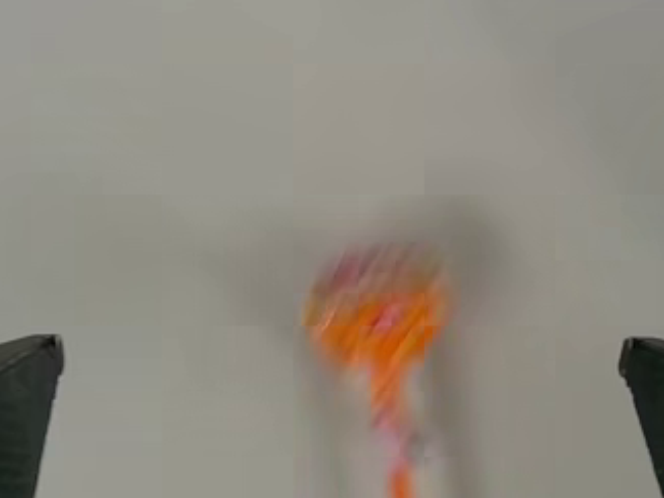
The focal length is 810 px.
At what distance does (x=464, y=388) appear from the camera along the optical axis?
0.168m

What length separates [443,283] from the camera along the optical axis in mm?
170

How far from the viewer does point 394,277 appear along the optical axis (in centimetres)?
17.2

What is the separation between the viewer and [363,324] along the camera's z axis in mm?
171

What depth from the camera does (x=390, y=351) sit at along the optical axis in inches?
6.64

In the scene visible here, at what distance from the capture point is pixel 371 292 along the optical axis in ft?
0.565

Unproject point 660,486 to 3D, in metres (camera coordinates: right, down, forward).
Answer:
(0.038, 0.028, 0.094)

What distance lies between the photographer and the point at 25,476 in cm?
8.6

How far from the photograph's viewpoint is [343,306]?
0.173 m

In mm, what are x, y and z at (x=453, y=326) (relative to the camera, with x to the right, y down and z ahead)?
(25, 16, 169)

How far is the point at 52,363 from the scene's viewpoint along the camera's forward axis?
0.315 ft
